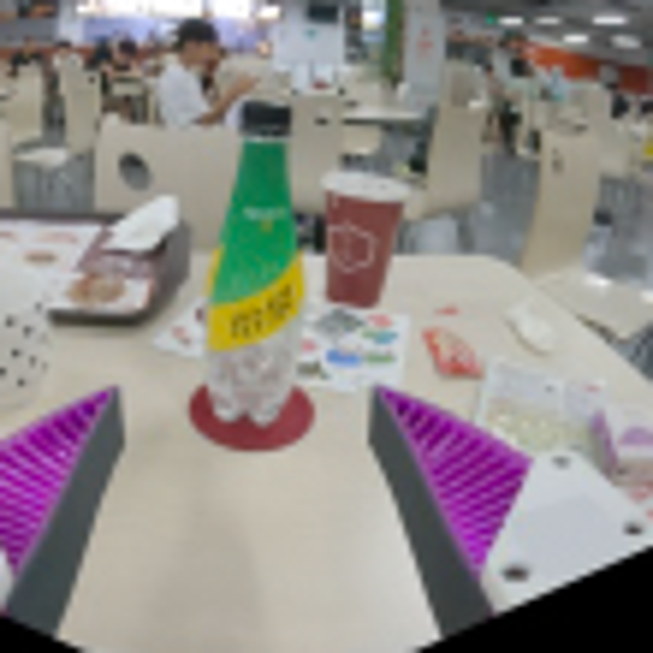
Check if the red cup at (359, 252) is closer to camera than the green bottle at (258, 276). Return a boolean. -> False
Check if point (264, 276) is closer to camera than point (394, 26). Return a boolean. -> True
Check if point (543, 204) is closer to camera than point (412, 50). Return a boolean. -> True
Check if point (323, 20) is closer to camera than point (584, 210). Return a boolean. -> False
